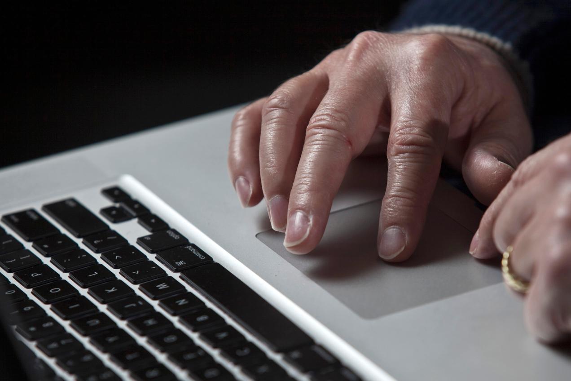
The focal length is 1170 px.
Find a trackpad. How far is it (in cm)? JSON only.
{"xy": [380, 277], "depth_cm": 56.6}
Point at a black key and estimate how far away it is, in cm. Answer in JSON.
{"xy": [246, 306], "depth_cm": 53.9}
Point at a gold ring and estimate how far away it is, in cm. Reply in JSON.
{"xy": [512, 275], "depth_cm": 53.8}
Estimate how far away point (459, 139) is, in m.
0.692
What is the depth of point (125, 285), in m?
0.561
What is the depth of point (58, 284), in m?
0.566
